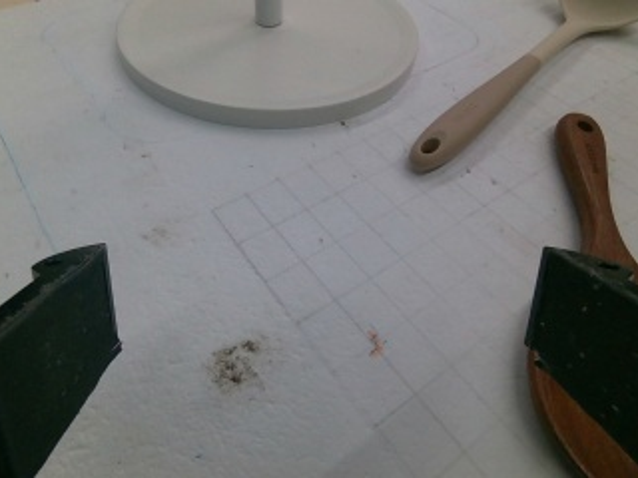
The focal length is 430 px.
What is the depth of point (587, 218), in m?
0.205
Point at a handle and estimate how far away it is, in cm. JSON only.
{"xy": [457, 126], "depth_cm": 23.4}
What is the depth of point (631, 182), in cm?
23.5
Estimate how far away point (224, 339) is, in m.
0.172
